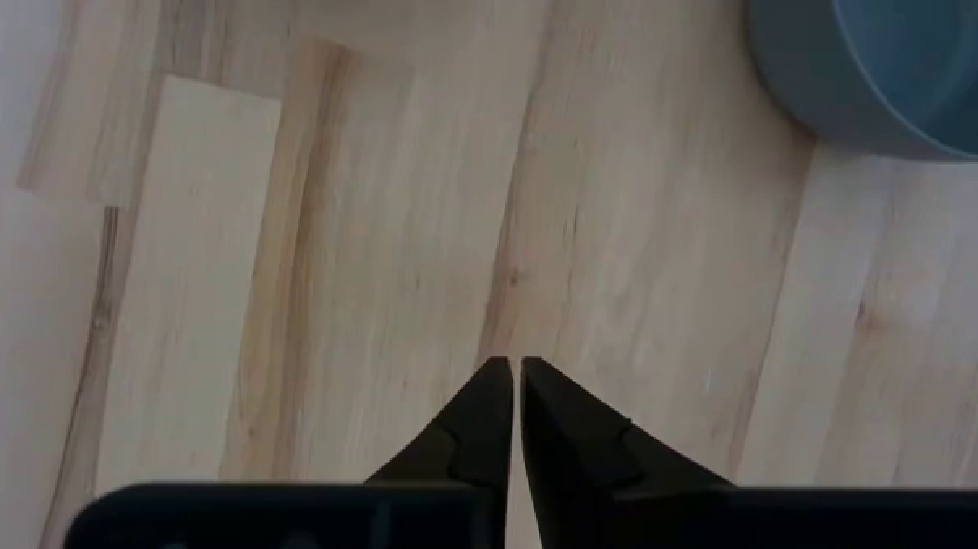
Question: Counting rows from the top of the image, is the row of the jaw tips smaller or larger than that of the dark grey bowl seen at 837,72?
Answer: Larger.

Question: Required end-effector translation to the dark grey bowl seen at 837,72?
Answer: Right 11.8 centimeters, up 6.8 centimeters and forward 10.5 centimeters.

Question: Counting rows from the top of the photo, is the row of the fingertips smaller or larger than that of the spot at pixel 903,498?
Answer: Smaller.

